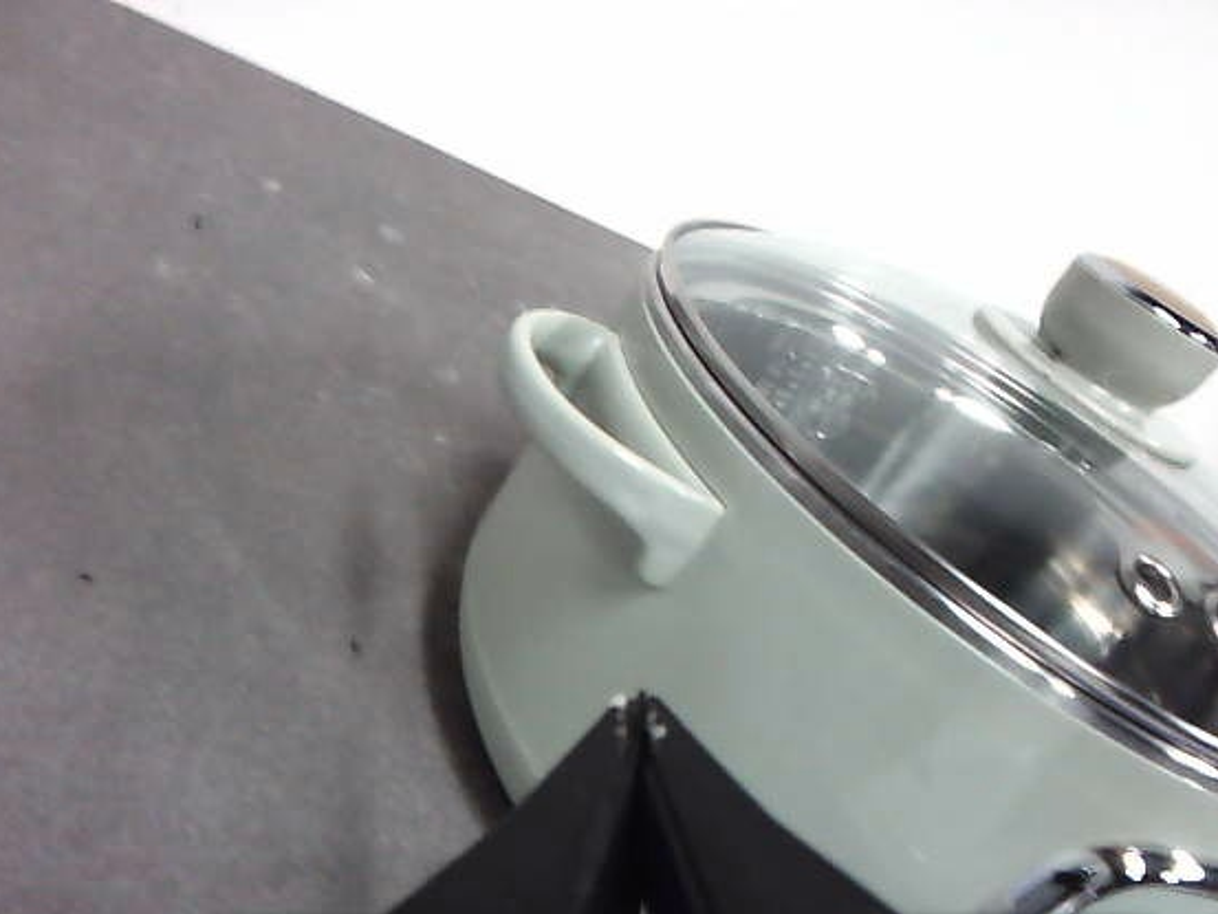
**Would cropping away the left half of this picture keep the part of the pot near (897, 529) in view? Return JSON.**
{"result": "yes"}

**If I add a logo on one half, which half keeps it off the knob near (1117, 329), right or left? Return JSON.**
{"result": "left"}

